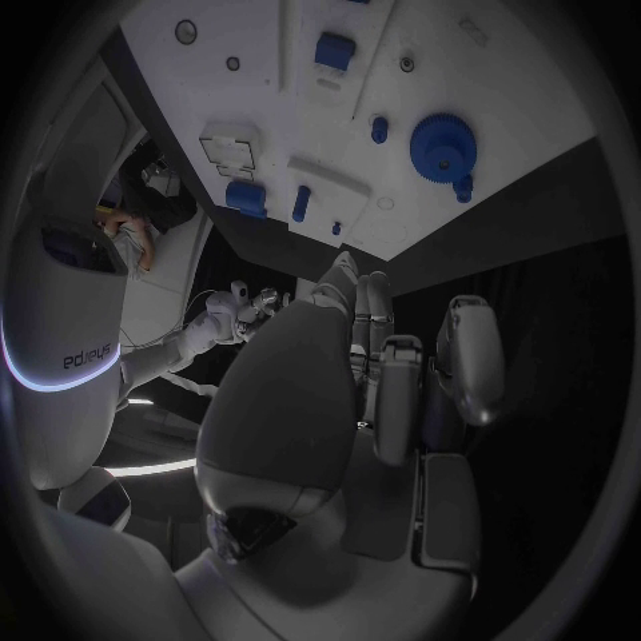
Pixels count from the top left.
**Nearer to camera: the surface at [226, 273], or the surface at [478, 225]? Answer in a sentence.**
Of the two, the surface at [226, 273] and the surface at [478, 225], the one nearest the camera is the surface at [478, 225].

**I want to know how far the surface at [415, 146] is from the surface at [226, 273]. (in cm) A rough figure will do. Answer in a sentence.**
The surface at [415, 146] and the surface at [226, 273] sit about 145 centimetres from each other.

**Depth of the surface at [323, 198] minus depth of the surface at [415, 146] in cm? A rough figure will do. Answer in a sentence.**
The offset in depth of the surface at [323, 198] relative to the surface at [415, 146] is 10 centimetres.

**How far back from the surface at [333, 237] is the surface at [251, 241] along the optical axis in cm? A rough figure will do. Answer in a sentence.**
From the viewpoint, the surface at [251, 241] is farther than the surface at [333, 237] by approximately 16 centimetres.

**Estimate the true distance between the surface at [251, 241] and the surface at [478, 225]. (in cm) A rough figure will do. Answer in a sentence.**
Measured point to point, the surface at [251, 241] and the surface at [478, 225] are 52 centimetres apart.

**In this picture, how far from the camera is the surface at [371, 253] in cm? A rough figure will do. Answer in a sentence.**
The surface at [371, 253] has a depth from the camera of 37 centimetres.

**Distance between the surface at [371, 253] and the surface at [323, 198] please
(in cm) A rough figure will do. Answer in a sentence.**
The segment joining the surface at [371, 253] and the surface at [323, 198] has a length of 17 centimetres.

